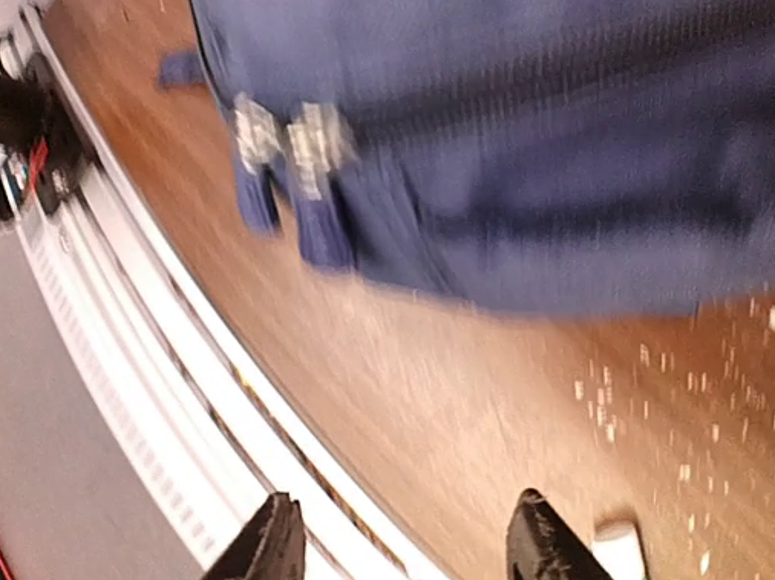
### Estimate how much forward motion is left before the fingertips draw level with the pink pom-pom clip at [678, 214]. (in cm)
not in frame

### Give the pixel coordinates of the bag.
[541, 75]

